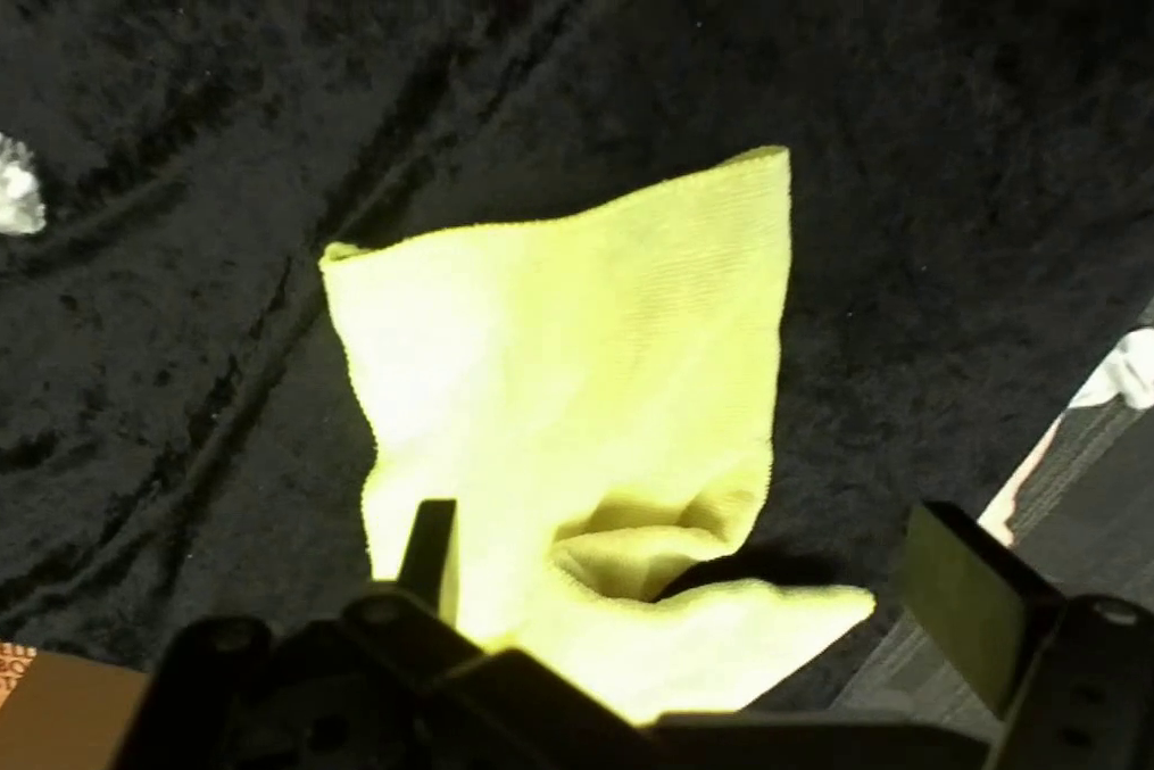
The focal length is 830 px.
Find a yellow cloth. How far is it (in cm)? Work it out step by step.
Location: (562, 342)
Endpoints: (361, 502), (771, 424)
Apparent size = sqrt((771 - 361)**2 + (502 - 424)**2) = 417 px
Actual size ~ 14.2 cm
Depth = focal length * actual size / apparent size = 830 * 14.2 / 417 = 28.3 cm
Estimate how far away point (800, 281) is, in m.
0.27
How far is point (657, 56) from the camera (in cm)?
23.6
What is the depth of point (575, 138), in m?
0.25
